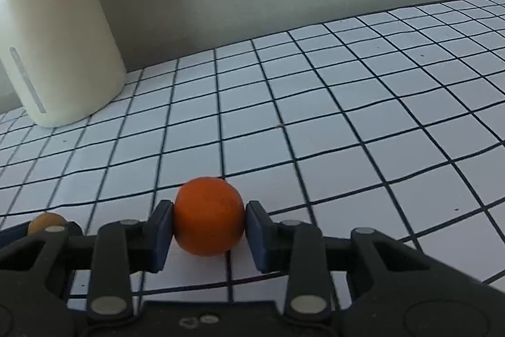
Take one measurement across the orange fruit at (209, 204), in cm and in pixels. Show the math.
True size ~ 3.2 cm
Opposite edges: (209, 177), (209, 255)
Apparent size = 255 - 177 = 78 px
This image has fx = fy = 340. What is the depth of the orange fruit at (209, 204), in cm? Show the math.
Distance from the camera = focal length * true size / apparent size = 340 * 3.2 / 78 = 13.9 cm
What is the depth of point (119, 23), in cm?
42.5
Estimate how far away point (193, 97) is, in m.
0.32
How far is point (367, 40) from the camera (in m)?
0.33
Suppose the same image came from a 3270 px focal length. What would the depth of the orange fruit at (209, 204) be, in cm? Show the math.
Distance from the camera = focal length * true size / apparent size = 3270 * 3.2 / 78 = 134.2 cm
